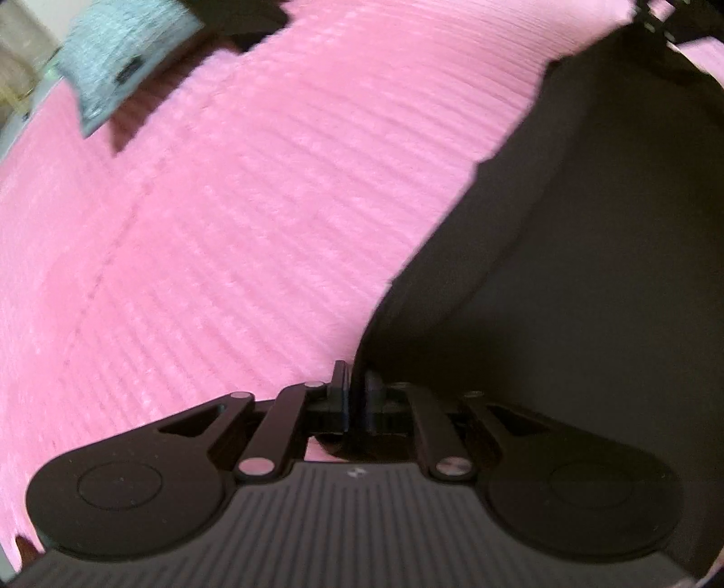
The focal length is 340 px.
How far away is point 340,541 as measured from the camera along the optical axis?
44 millimetres

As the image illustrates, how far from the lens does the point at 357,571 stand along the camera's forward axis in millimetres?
38

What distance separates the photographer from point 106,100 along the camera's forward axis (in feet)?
0.655

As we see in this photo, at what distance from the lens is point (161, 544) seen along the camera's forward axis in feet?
0.122

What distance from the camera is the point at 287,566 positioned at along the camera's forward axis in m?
0.038

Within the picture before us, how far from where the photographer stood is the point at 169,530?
0.040 meters

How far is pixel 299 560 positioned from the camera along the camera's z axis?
40mm

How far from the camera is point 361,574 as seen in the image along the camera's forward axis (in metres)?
0.038
